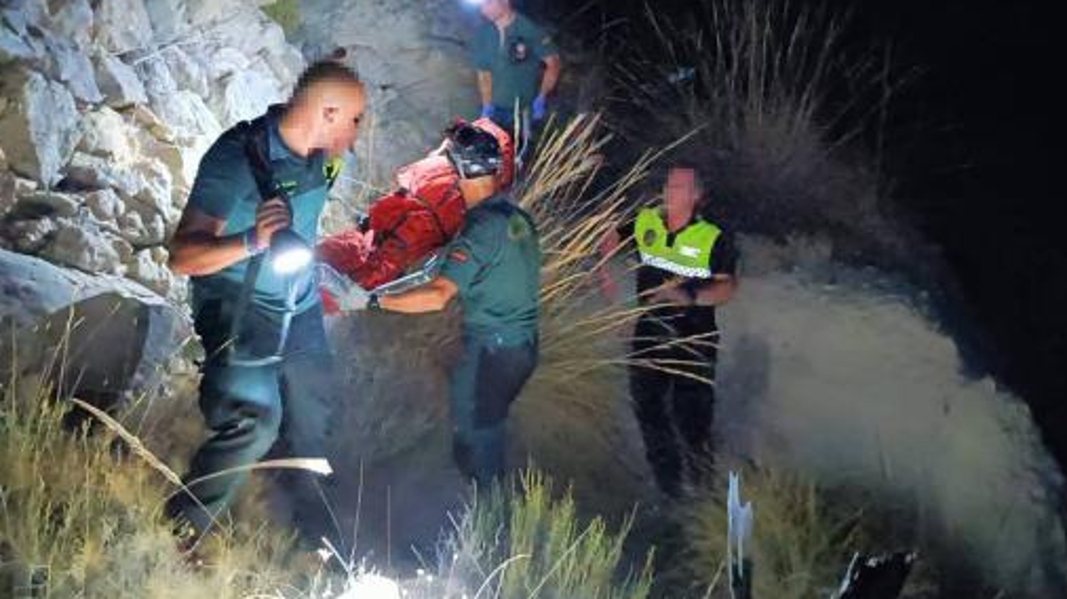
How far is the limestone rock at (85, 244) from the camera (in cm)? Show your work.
Endpoints: (45, 240), (120, 263)
Real size ~ 35.6 cm
Size in pixels = sqrt((120 - 45)**2 + (263 - 240)**2) = 78 px
Focal length ~ 1080 px
Distance from the camera = focal length * real size / size in pixels = 1080 * 35.6 / 78 = 492.9 cm
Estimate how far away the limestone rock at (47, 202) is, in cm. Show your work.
Endpoints: (13, 205), (82, 205)
Real size ~ 31.7 cm
Size in pixels = 82 - 13 = 69 px
Distance from the camera = focal length * real size / size in pixels = 1080 * 31.7 / 69 = 496.2 cm
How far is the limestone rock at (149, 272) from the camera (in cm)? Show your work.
Endpoints: (131, 258), (179, 285)
Real size ~ 26.3 cm
Size in pixels = sqrt((179 - 131)**2 + (285 - 258)**2) = 55 px
Distance from the camera = focal length * real size / size in pixels = 1080 * 26.3 / 55 = 516.4 cm
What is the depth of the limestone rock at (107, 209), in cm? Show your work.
Endpoints: (86, 205), (125, 205)
Real size ~ 18.8 cm
Size in pixels = 125 - 86 = 39 px
Distance from the camera = focal length * real size / size in pixels = 1080 * 18.8 / 39 = 520.6 cm
